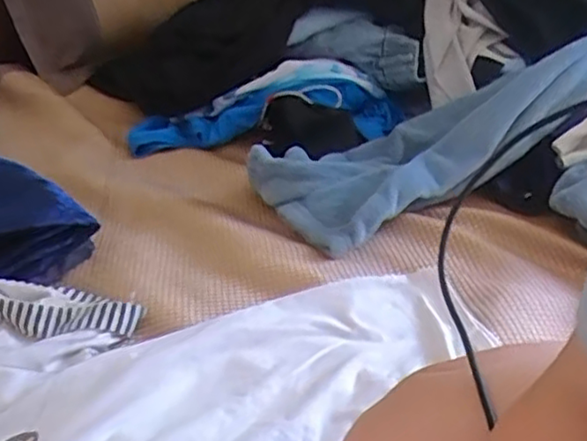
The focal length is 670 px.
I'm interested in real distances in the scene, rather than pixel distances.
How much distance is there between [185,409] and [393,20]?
694 mm

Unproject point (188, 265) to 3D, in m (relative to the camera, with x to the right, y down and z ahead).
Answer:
(-0.115, 0.050, 0.731)

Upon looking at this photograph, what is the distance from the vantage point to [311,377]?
57.9 cm

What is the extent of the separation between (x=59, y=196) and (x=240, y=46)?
36.8cm

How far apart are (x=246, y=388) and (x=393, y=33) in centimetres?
62.8

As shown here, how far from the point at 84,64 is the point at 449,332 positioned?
88.3cm

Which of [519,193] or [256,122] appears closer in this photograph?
[519,193]

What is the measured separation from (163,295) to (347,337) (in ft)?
0.635

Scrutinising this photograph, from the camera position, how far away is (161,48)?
42.71 inches

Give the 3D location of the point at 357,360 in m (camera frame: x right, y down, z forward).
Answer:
(0.056, 0.123, 0.596)

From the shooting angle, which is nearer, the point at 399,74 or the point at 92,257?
the point at 92,257

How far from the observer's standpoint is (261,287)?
0.693 m

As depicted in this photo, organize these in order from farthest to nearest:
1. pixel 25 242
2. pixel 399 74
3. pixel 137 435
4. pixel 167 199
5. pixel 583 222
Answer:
pixel 399 74, pixel 167 199, pixel 583 222, pixel 25 242, pixel 137 435

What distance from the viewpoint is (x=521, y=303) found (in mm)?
664

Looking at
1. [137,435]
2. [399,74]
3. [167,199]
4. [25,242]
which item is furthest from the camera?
[399,74]

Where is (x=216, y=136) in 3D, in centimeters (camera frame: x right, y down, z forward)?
(-11.2, -12.3, 97.1)

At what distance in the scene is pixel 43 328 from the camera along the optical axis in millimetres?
620

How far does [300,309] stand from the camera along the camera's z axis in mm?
648

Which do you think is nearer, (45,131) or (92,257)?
(92,257)

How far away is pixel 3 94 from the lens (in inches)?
44.68

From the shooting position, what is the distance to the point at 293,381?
0.576 m

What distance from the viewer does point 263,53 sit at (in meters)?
1.007

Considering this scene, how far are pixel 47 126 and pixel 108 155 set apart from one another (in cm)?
14.0
